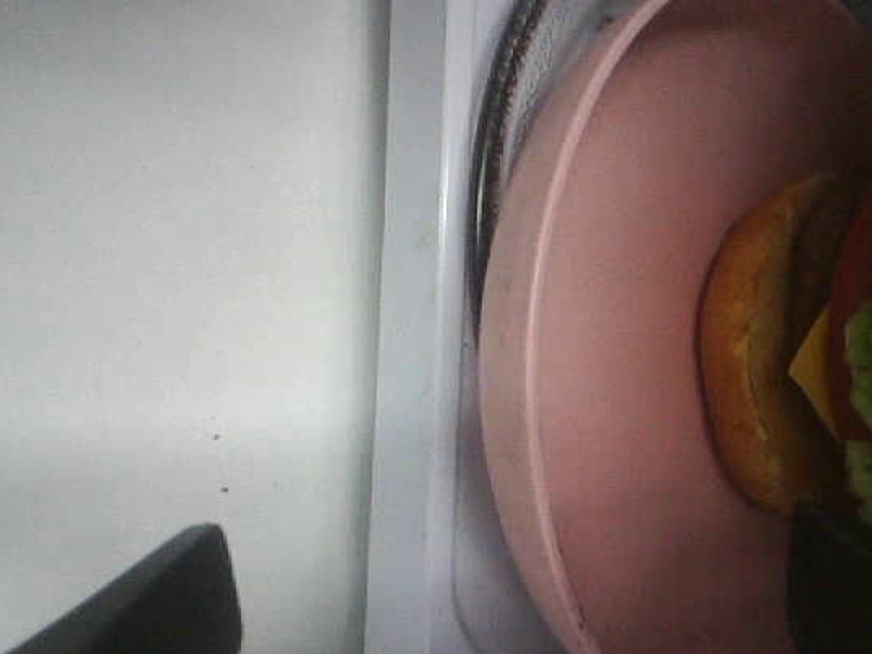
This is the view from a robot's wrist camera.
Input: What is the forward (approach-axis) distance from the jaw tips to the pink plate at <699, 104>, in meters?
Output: Around 0.132 meters
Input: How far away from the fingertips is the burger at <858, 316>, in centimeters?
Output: Around 11.4 centimeters
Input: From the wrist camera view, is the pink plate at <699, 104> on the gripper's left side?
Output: No
